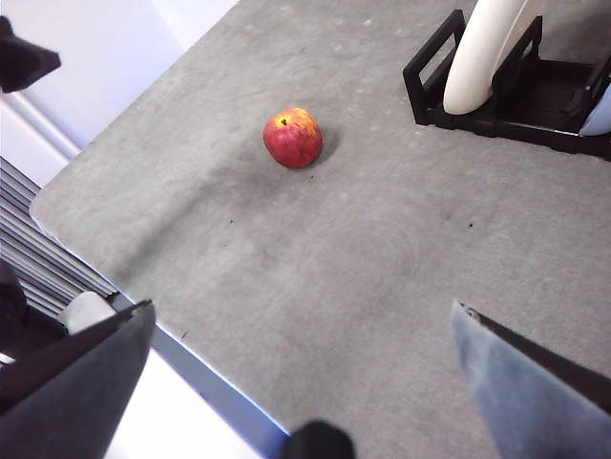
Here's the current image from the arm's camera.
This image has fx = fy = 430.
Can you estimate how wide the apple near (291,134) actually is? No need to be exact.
3 inches
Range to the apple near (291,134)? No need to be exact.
21 inches
